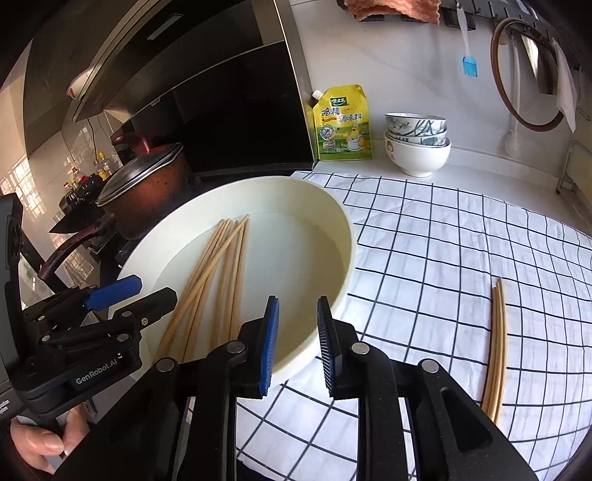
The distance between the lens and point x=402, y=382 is 6.4cm.
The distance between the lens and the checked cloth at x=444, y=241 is 25.7cm.
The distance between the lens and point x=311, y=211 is 28.3cm.
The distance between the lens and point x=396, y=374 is 6.7cm.
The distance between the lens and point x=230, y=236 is 29.8cm.
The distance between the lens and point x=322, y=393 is 17.0cm.
